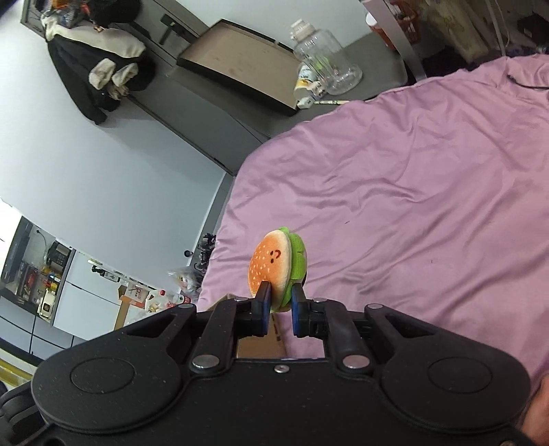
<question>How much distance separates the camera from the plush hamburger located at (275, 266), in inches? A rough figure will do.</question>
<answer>6in</answer>
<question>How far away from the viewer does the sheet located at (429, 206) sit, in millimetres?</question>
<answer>287mm</answer>
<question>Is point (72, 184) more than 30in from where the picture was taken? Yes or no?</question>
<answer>yes</answer>
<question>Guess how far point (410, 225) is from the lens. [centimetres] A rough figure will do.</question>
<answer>30cm</answer>
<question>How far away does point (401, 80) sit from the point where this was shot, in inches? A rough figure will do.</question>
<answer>18in</answer>
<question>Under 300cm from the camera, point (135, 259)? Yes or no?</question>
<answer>yes</answer>
